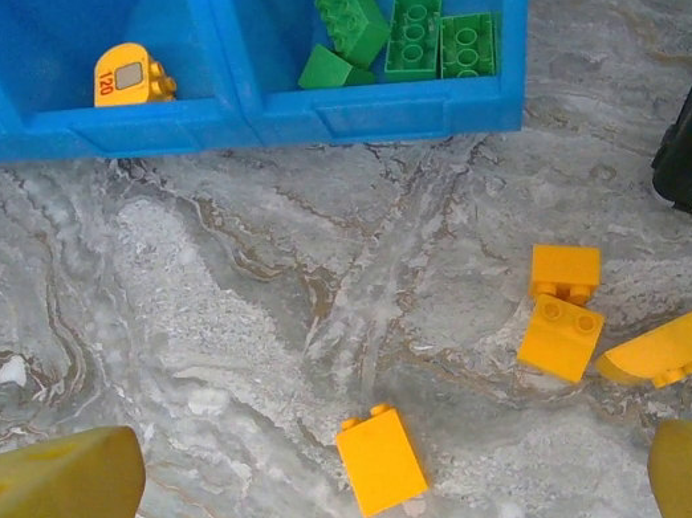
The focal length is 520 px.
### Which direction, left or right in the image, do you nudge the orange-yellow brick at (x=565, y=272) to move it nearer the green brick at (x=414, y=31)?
left

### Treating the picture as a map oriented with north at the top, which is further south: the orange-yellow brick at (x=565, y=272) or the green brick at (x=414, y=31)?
the orange-yellow brick

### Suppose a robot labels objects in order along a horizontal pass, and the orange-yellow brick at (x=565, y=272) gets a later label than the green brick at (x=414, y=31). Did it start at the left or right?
left

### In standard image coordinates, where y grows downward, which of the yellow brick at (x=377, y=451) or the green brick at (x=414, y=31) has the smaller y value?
the green brick

